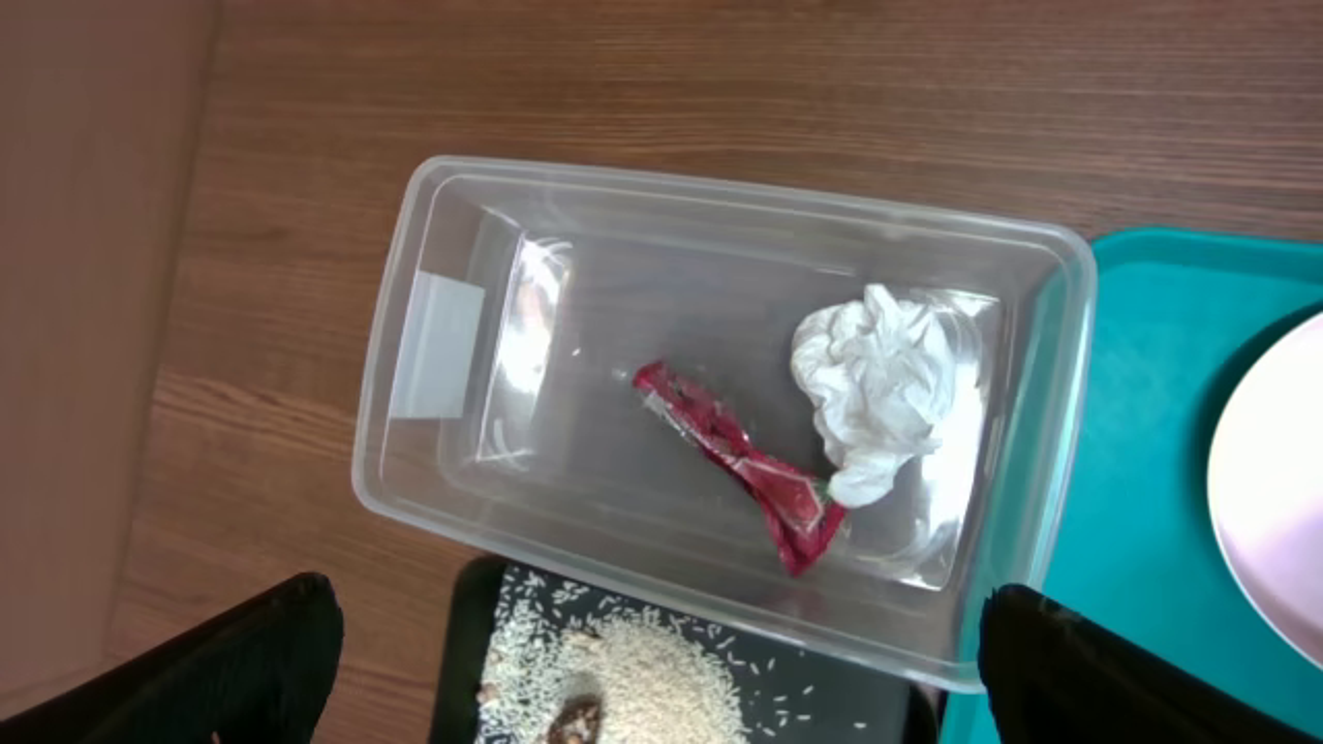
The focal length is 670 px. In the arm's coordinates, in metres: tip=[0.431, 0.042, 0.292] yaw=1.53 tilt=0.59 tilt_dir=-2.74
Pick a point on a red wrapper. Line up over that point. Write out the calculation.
Red wrapper: at (788, 492)
Going straight down, the gripper lands at: (801, 474)
Error right in the picture ≈ -0.007 m
Error up in the picture ≈ -0.009 m
Picture right, in the arm's axes = (cos(yaw), sin(yaw)) = (cos(1.53), sin(1.53)) = (0.041, 0.999)
Picture up, in the arm's axes = (-sin(yaw), cos(yaw)) = (-0.999, 0.041)
Move = error right · picture right + error up · picture up = -0.007 · (0.041, 0.999) + (-0.009) · (-0.999, 0.041) = (0.009, -0.007) m
Target = tip + move = (0.431, 0.042) + (0.009, -0.007) = (0.440, 0.035) m
Length of the move = √(0.009² + (-0.007)²) = 0.011 m
Lined up before the move (within 0.02 m)? 0.011 < 0.02, so yes
